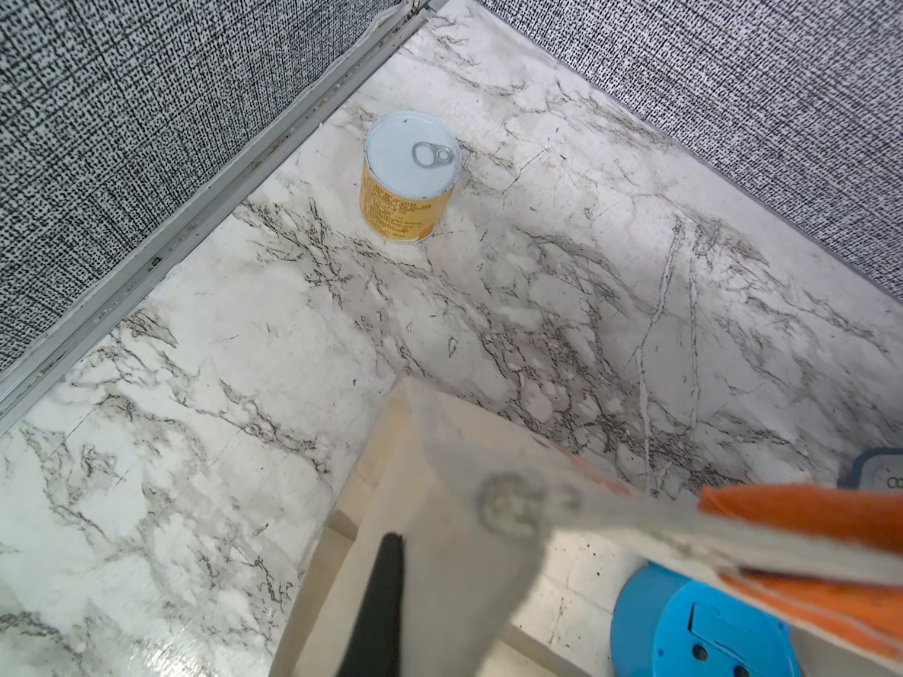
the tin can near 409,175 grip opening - 6.9 cm.
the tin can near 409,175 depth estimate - 29.2 cm.
